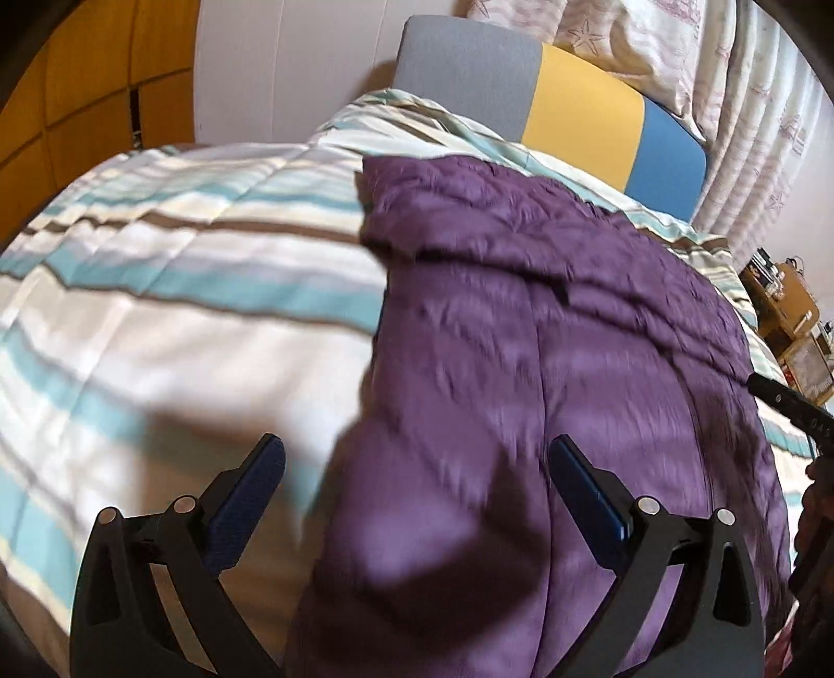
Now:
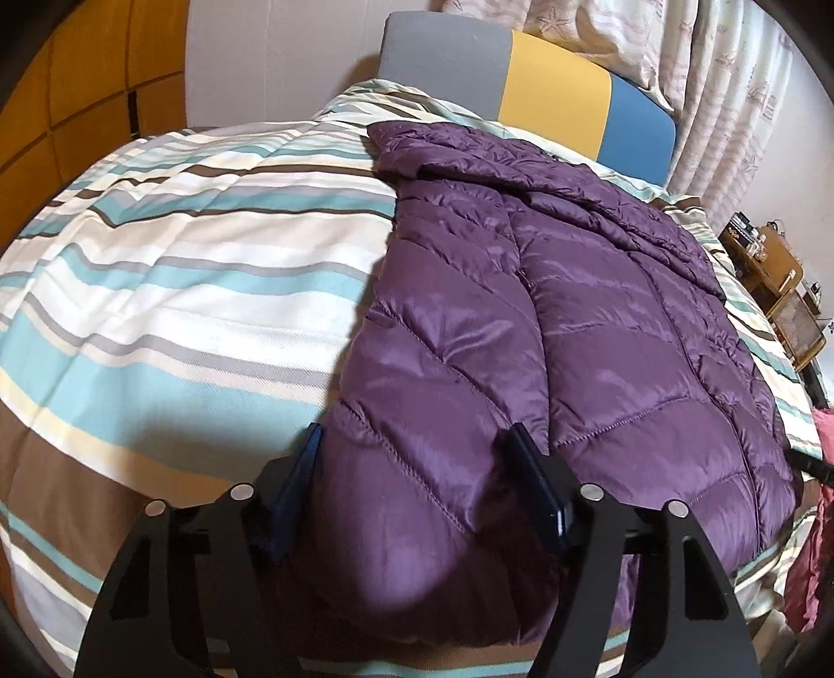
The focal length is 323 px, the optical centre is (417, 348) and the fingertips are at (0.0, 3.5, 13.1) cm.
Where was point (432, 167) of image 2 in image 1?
[439, 249]
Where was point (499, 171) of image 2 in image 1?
[530, 257]
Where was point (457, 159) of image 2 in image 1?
[474, 234]
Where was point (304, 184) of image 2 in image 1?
[266, 258]
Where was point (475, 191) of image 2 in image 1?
[494, 284]
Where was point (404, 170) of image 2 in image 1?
[400, 247]
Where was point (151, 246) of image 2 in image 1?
[87, 346]
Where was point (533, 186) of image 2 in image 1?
[573, 279]
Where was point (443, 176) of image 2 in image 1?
[453, 257]
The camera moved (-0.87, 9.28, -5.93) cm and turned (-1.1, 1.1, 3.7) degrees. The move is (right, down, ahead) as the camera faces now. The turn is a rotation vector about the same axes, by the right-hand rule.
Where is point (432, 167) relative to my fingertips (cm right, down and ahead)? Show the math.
Match in image 1: (439, 249)
Lens distortion: too large to triangulate
Depth by eye: about 25.3 cm
Right of the camera: about 1.4 cm
Down from the camera: about -16.0 cm
From the fingertips = (right, down, depth) - fingertips = (1.4, -16.0, 25.3) - (0.0, 3.5, 13.1) = (1.4, -19.5, 12.2) cm
Would the fingertips close on that exact spot? no
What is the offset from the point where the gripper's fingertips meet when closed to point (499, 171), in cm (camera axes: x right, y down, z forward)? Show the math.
Match in image 1: (530, 257)
Lens distortion: too large to triangulate
Depth by eye: about 26.1 cm
Right of the camera: about 7.6 cm
Down from the camera: about -16.5 cm
From the fingertips = (right, down, depth) - fingertips = (7.6, -16.5, 26.1) - (0.0, 3.5, 13.1) = (7.6, -20.0, 13.0) cm
Would the fingertips close on that exact spot? no
